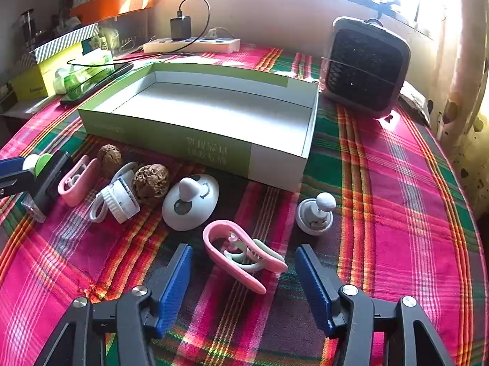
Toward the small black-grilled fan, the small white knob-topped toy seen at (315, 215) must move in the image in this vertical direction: up.
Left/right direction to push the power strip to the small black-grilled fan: right.
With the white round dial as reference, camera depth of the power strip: farther.
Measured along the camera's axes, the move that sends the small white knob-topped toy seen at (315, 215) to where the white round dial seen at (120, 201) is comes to 122 millimeters left, 8 millimeters up and 5 millimeters back.
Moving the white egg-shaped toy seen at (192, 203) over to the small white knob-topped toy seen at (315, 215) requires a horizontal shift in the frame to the right.
